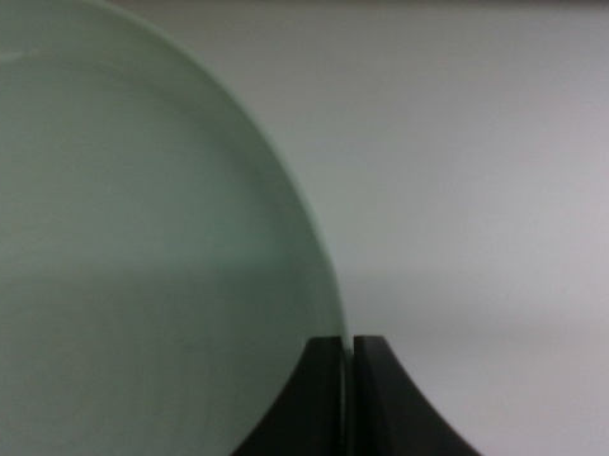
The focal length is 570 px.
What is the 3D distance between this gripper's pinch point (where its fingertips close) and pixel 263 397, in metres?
0.070

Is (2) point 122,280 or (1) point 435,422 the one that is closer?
(1) point 435,422

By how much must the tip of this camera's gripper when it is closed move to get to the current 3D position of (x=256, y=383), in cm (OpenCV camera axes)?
(-2.5, 1.7, 6.3)

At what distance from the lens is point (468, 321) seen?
0.181 m

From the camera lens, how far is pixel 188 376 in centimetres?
18.6

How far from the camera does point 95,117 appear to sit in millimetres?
191

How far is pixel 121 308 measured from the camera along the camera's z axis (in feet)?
0.622

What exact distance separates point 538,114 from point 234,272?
0.111 m

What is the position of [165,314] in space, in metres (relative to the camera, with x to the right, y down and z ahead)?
(-0.045, 0.028, 0.188)

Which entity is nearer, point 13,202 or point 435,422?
point 435,422

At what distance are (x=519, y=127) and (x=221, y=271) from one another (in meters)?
0.108

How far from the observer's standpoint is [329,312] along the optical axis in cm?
17.8

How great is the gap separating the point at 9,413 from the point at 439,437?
0.164m

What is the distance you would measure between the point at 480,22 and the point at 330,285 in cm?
10.0

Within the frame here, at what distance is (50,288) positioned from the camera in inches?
7.56

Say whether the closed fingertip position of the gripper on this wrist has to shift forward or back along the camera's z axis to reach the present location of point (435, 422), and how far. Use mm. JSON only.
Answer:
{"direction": "back", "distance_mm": 36}

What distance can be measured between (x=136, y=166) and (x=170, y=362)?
65mm

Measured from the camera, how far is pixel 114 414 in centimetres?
18.8

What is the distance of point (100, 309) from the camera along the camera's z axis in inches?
7.49

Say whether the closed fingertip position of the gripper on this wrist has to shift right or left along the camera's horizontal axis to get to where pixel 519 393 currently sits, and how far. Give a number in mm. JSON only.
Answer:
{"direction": "right", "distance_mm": 57}

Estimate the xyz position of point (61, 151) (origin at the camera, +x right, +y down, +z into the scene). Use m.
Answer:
(-0.080, -0.025, 0.192)

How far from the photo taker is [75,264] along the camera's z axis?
191 millimetres

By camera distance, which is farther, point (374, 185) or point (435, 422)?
point (374, 185)

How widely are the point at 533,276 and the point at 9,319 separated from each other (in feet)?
0.562

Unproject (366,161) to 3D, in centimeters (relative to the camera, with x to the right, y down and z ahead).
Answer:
(2.0, -2.2, 18.7)
